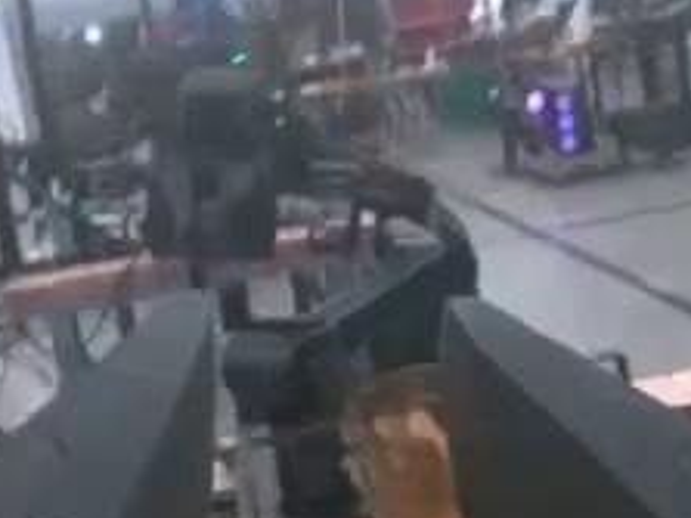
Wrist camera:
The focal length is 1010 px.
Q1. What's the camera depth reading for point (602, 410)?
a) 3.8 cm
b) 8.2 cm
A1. b

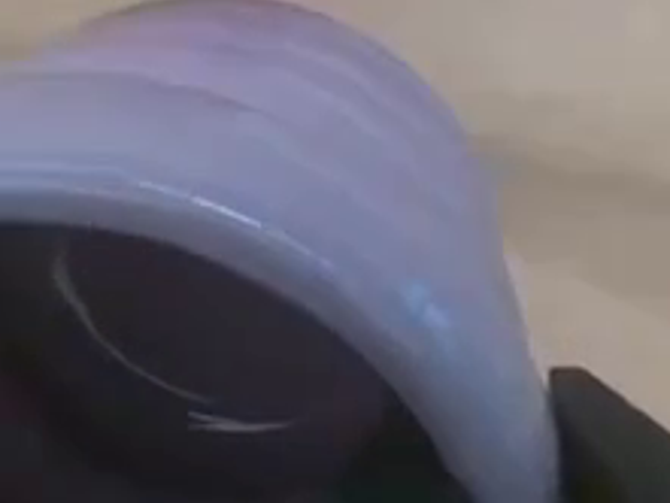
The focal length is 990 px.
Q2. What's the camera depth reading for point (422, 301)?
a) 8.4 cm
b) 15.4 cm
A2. a

